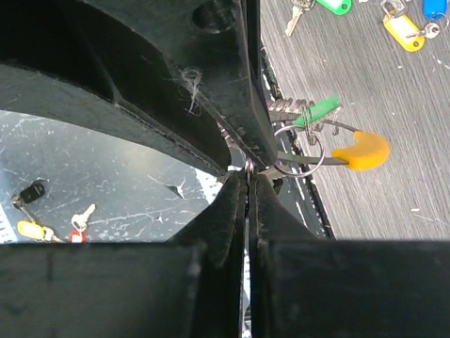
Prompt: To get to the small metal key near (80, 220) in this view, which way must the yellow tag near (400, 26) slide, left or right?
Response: left

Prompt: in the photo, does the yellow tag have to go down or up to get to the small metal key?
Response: down

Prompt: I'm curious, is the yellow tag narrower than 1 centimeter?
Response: nope

